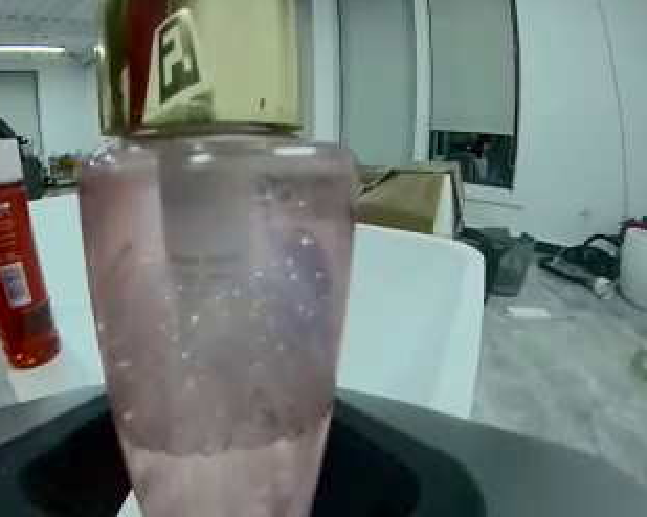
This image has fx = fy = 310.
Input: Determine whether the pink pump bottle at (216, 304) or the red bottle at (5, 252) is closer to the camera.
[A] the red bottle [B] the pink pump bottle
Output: B
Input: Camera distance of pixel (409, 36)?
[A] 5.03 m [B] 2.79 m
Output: B
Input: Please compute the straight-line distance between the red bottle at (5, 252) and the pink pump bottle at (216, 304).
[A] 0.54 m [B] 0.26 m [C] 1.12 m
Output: B
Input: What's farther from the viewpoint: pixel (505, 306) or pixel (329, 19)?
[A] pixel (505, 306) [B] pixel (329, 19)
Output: B
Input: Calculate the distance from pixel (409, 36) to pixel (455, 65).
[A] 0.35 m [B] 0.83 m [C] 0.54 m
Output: C
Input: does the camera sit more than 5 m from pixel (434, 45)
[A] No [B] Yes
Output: A
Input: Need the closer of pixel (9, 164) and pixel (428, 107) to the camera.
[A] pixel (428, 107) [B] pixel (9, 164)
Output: B
